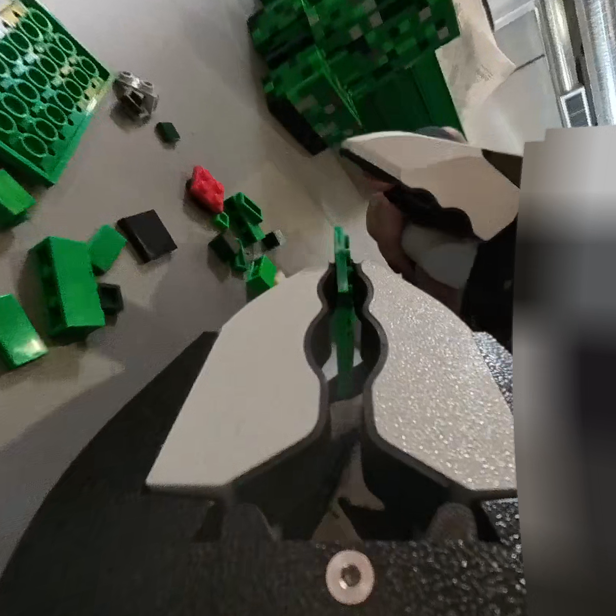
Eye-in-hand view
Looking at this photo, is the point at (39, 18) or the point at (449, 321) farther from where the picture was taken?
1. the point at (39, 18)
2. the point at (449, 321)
1. the point at (39, 18)
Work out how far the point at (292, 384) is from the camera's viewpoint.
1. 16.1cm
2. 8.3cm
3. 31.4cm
2. 8.3cm
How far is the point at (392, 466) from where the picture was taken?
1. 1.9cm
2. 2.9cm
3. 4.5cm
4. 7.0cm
4. 7.0cm
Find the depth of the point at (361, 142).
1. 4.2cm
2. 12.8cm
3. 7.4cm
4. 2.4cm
2. 12.8cm
